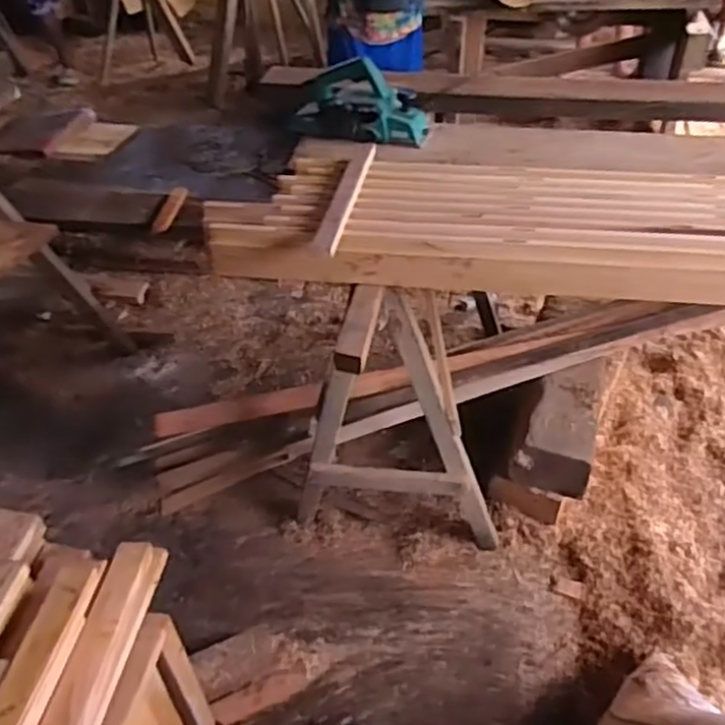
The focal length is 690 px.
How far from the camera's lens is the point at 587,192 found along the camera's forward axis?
132.0 centimetres

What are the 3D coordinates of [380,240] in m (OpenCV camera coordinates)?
(0.034, -0.218, 1.232)

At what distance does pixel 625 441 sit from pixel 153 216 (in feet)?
6.49

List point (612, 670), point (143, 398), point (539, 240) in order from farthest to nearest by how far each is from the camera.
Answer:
point (143, 398), point (612, 670), point (539, 240)

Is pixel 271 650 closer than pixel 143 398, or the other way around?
pixel 271 650

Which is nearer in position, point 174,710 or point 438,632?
point 174,710

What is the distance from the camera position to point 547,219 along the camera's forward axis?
1.26 metres

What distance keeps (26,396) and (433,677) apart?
5.138 ft

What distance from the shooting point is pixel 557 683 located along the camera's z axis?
1.50 metres

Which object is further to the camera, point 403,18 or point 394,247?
point 403,18

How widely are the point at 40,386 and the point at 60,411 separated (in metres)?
0.16

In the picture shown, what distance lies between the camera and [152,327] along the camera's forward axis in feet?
8.19

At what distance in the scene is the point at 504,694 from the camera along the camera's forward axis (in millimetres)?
1481

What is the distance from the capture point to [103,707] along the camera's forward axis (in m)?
1.04

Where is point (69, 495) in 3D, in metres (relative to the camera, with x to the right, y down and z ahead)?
(-0.785, 0.358, 1.925)

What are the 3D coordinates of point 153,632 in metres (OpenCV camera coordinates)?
(-0.343, 0.448, 1.171)

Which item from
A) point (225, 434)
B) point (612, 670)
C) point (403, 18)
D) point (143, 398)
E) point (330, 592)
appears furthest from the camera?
point (403, 18)

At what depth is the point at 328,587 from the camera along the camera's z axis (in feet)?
5.59

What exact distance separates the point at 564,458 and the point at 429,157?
779mm

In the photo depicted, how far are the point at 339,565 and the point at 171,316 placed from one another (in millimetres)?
1229

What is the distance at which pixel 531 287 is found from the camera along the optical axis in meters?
1.25

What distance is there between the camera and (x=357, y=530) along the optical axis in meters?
1.83

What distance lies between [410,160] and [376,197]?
220 mm
